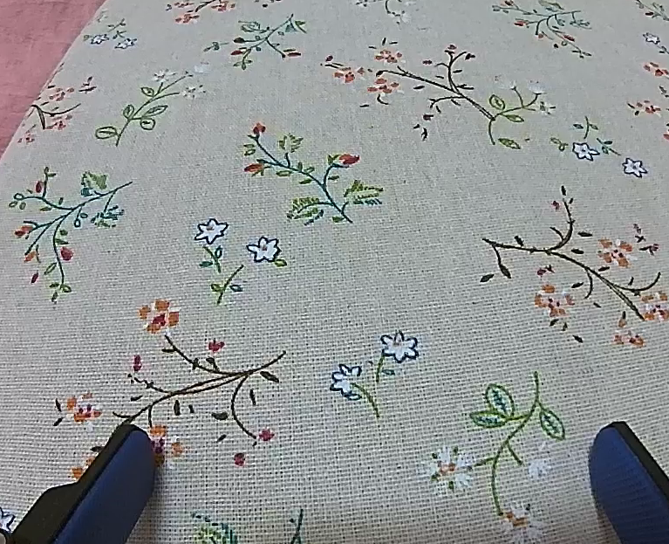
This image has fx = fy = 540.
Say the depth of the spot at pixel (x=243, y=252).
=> 0.147 meters.
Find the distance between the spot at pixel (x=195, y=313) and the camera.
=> 0.137 meters.
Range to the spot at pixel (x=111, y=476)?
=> 0.090 meters.
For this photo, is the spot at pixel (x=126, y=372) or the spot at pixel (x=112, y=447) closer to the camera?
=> The spot at pixel (x=112, y=447).
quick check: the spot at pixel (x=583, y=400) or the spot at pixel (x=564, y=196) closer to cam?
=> The spot at pixel (x=583, y=400).
